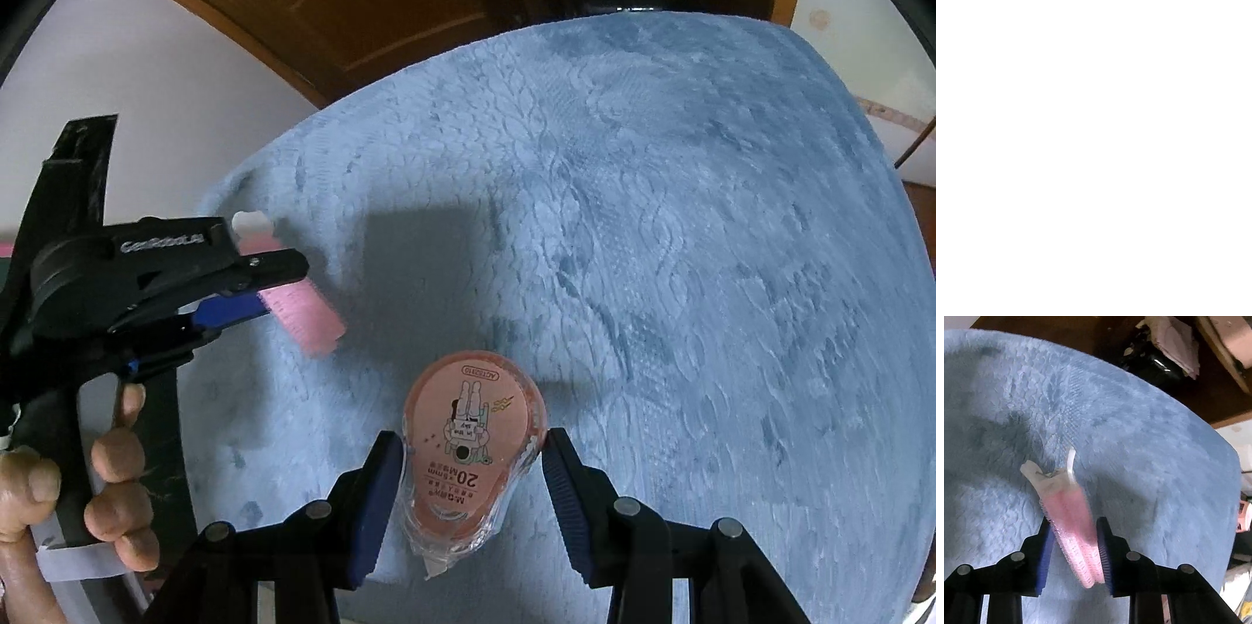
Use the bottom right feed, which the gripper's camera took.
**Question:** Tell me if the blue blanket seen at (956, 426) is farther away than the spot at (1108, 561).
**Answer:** yep

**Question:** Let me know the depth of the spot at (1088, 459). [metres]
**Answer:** 0.181

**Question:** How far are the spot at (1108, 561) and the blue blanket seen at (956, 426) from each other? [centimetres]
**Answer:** 16.8

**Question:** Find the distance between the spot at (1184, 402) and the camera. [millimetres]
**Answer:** 762

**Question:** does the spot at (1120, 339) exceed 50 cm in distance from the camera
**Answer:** yep

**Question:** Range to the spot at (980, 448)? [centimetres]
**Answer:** 13.7

